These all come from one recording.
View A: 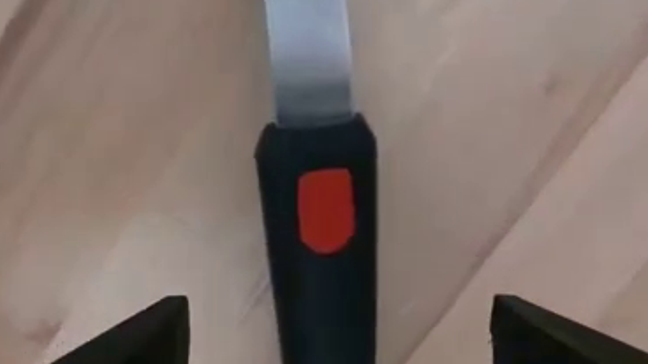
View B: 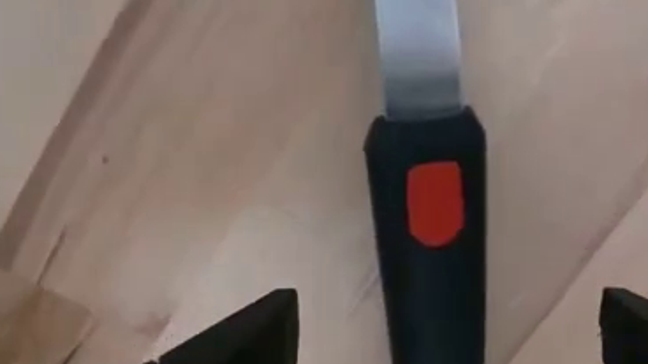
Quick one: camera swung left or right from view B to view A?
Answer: right
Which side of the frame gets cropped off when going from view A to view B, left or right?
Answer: right
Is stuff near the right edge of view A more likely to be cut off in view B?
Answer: yes
